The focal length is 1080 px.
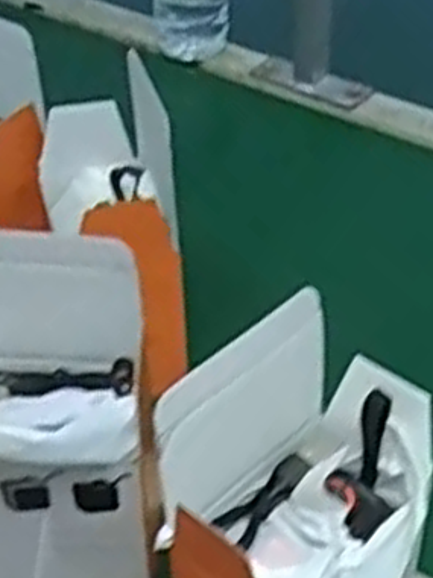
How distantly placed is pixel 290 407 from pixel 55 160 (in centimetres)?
25.7

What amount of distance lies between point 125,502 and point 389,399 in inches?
5.16

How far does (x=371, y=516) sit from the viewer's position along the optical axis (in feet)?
1.494

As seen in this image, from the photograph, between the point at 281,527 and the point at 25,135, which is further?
the point at 25,135

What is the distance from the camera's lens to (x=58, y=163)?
65.1cm

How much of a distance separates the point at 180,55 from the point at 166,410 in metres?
0.648

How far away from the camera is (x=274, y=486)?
0.463 m

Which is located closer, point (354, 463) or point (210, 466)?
point (210, 466)

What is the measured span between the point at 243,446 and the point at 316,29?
21.92 inches

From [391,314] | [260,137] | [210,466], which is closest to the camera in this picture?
[210,466]

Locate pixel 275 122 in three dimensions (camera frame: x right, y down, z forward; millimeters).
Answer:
(56, -155, 1016)

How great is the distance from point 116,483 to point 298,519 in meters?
0.086

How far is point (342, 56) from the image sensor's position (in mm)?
1354

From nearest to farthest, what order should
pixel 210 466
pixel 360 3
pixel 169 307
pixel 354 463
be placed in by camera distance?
pixel 210 466, pixel 354 463, pixel 169 307, pixel 360 3

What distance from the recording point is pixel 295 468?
46.5 cm

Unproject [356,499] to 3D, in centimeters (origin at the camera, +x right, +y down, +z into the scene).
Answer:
(6.1, 9.2, 46.3)

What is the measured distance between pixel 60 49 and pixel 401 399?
0.681 m

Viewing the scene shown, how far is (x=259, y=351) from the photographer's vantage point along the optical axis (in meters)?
0.429

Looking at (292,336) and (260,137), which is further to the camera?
(260,137)

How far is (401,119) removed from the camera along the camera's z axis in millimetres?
907

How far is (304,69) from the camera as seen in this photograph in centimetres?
93.1

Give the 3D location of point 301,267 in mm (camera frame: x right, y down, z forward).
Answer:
(90, -22, 1137)

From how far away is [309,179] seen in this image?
1.074m
